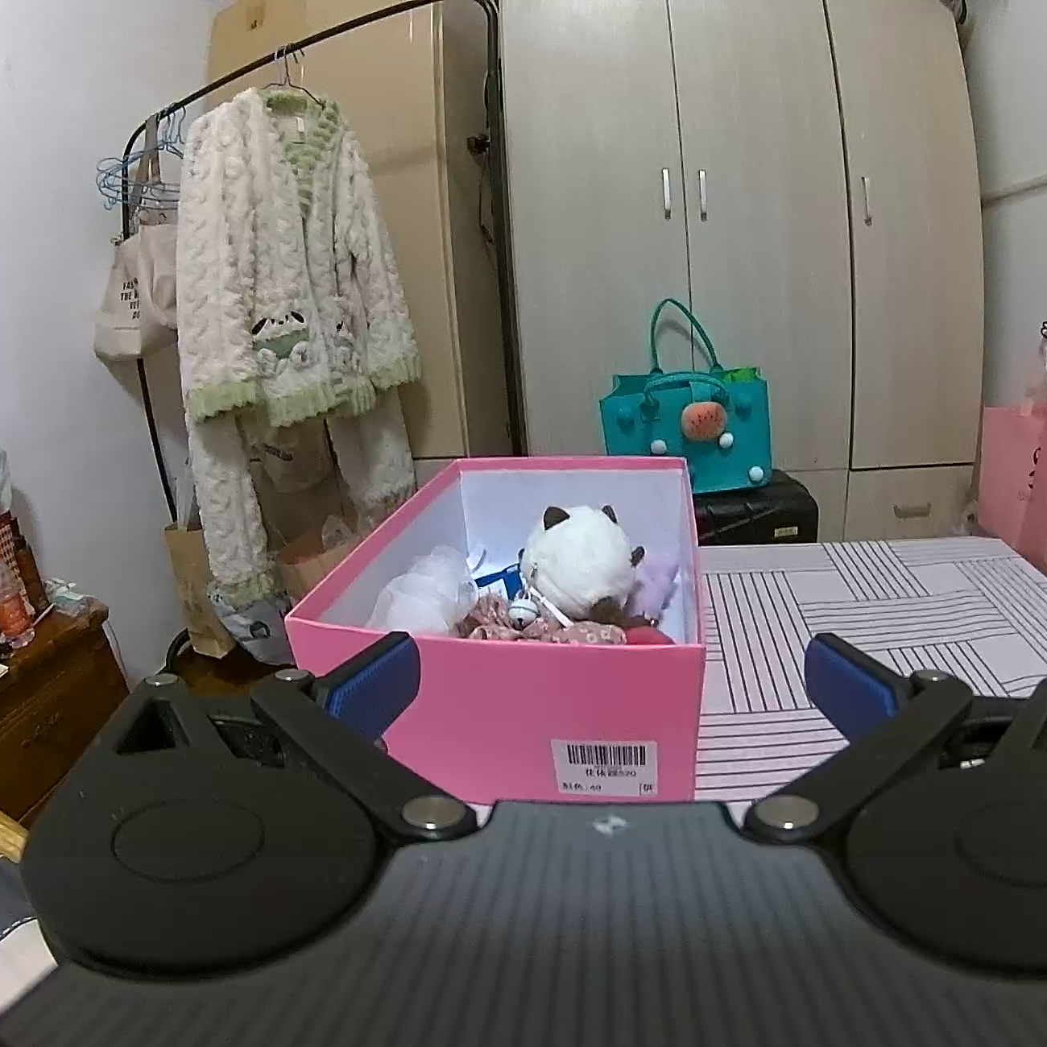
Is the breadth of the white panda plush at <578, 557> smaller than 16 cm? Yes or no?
yes
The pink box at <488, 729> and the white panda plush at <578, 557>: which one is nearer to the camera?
the pink box
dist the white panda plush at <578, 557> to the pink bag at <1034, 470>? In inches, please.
about 37.9 in
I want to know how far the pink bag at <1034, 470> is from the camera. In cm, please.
about 90.0 cm
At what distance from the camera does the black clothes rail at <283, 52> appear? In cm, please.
about 80.8 cm
